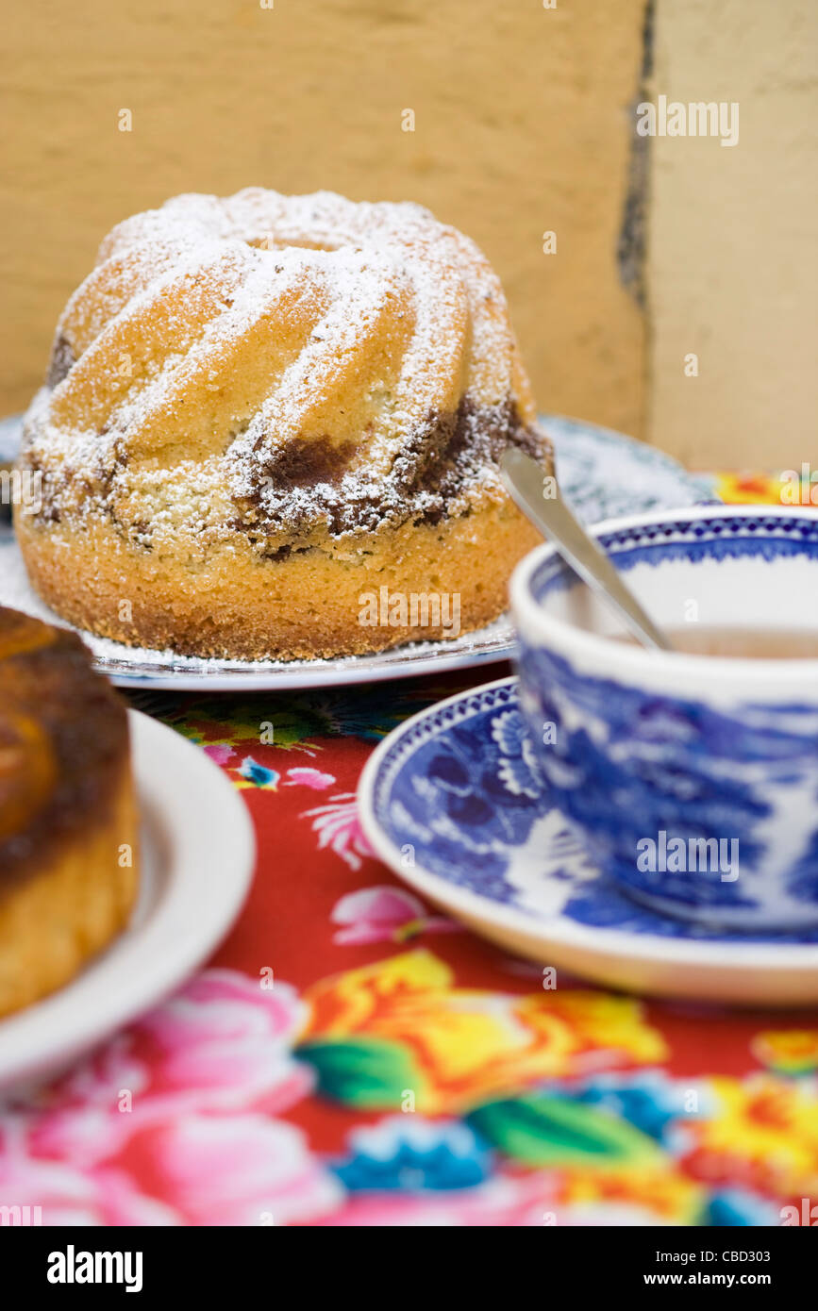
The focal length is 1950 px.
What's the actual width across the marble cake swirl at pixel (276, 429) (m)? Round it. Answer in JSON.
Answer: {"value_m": 0.20}
